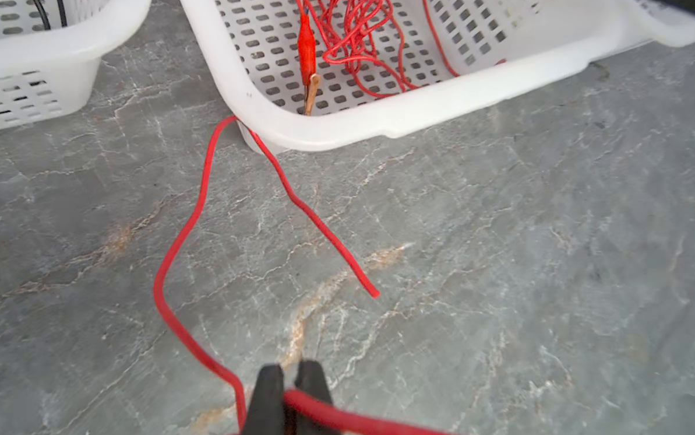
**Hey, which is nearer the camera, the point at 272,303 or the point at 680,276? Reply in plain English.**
Closer: the point at 272,303

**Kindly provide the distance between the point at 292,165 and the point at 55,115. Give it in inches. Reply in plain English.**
Roughly 5.7 inches in a straight line.

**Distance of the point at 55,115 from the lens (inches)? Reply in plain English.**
Around 7.6 inches.

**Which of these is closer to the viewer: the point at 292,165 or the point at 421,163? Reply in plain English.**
The point at 292,165 is in front.

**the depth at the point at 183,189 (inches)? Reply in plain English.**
8.9 inches or so.

